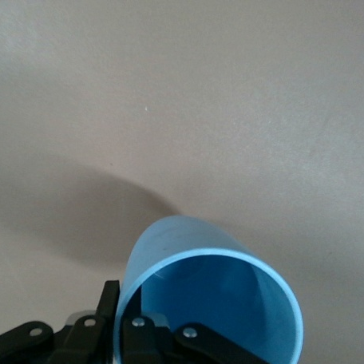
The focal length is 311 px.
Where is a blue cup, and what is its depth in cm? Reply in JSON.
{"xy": [211, 292], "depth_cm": 19.1}
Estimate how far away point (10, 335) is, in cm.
11.1
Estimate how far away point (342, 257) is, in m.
0.241
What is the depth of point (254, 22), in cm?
20.3
